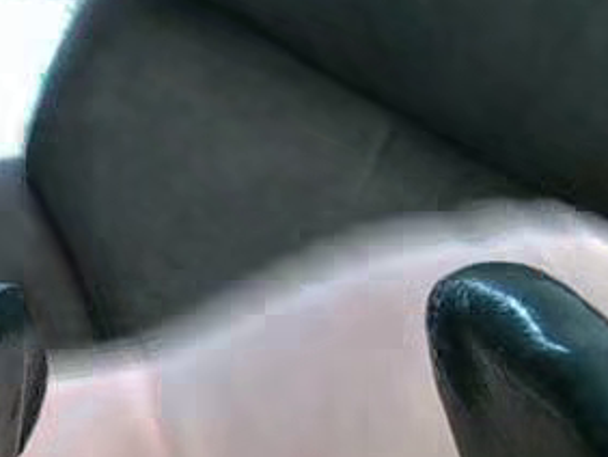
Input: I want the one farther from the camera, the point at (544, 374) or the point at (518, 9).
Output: point at (518, 9)
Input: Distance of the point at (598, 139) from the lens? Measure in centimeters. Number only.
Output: 52
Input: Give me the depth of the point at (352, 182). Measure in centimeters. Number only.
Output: 57
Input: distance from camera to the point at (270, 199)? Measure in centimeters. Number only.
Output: 58
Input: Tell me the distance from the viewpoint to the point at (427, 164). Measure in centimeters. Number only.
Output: 57
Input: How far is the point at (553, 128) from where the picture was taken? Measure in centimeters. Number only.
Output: 53
